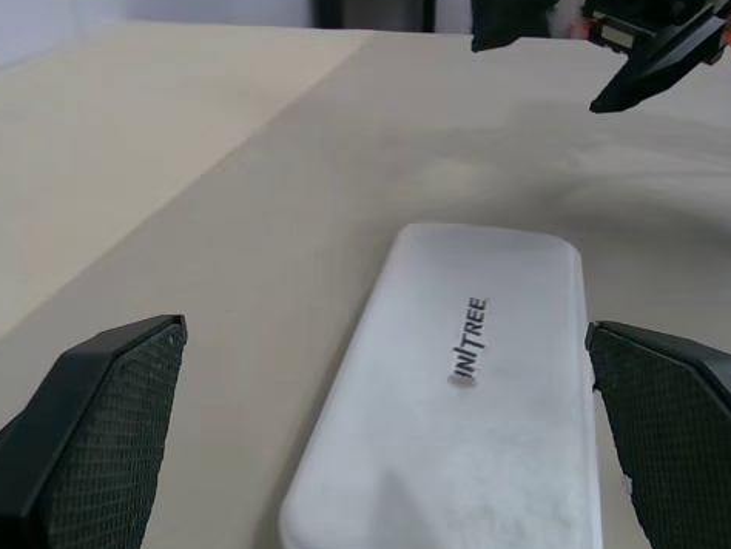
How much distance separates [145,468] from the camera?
0.264 ft

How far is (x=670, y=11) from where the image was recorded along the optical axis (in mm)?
277

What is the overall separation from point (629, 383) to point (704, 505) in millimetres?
22

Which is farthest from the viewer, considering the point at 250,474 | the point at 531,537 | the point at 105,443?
the point at 250,474

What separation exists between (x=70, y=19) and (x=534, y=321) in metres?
0.71

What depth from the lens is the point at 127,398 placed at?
7.5cm

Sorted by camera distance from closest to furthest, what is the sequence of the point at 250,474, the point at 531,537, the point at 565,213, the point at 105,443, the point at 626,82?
the point at 105,443 < the point at 531,537 < the point at 250,474 < the point at 626,82 < the point at 565,213

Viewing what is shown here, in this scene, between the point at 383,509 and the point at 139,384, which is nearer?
the point at 139,384

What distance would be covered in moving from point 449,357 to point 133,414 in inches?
5.72

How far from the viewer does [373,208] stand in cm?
36.6

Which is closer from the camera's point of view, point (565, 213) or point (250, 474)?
point (250, 474)

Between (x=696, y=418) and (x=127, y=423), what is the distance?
70 mm

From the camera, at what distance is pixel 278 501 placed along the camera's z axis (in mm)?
188

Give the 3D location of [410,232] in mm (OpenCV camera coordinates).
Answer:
(21, -19, 286)

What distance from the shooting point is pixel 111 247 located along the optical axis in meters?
0.33

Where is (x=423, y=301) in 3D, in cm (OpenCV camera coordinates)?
(2.2, 1.1, 23.8)

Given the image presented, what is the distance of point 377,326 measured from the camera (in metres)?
0.23

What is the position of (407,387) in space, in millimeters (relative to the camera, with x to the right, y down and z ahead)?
(14, 37, 197)

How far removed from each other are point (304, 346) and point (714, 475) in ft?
0.63

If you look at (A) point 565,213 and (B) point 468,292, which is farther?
(A) point 565,213

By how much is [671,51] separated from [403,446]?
219 millimetres

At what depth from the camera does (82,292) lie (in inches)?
11.67

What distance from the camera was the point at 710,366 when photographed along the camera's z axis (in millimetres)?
74
